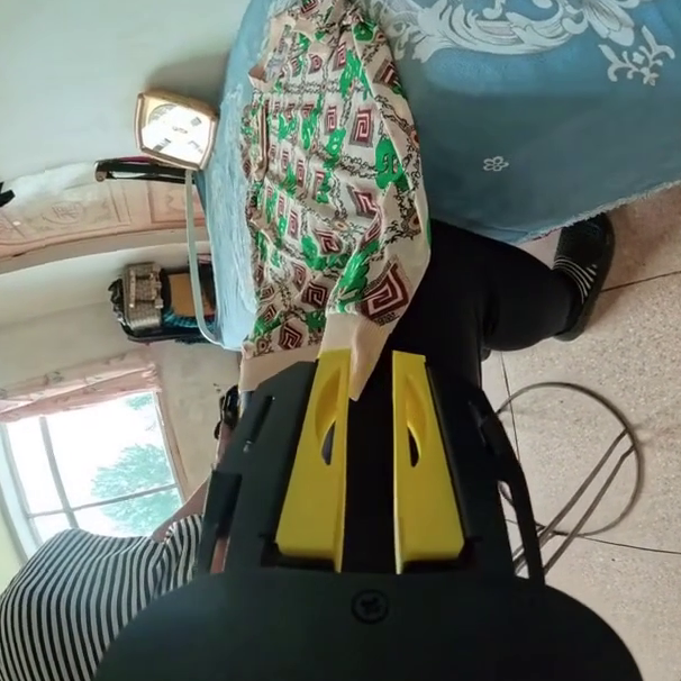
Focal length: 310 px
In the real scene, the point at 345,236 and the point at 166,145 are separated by 1349mm, point to point.
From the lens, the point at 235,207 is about 864mm away.
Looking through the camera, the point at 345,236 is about 373mm away.
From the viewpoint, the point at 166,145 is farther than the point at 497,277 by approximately 861mm.
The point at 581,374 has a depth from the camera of 562mm.
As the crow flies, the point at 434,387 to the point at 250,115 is 811mm.
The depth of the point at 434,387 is 97mm.
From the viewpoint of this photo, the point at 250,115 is 634mm away.
